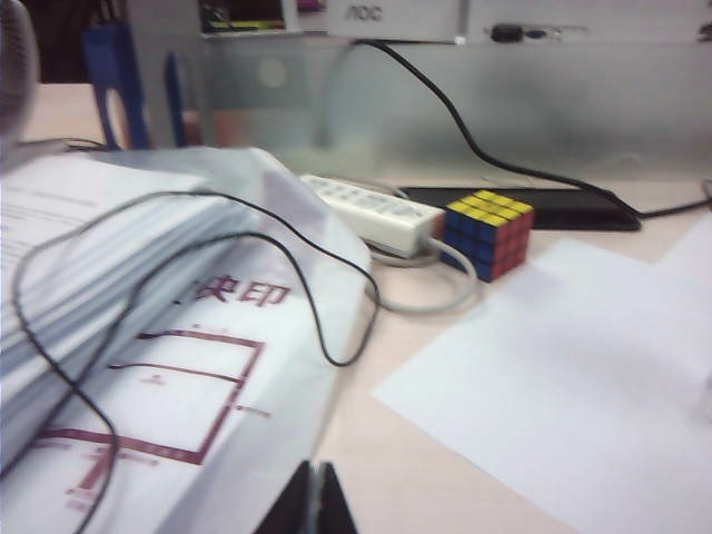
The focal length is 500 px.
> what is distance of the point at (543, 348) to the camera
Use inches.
Close to 14.8 in.
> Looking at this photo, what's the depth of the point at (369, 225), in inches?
Approximately 19.1 in.
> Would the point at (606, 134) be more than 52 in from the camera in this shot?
No.
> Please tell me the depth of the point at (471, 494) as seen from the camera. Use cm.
27.4 cm or so.
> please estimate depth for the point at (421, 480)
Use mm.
Roughly 282 mm from the viewpoint.
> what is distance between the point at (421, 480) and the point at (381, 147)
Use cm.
Somewhere around 47.1 cm.
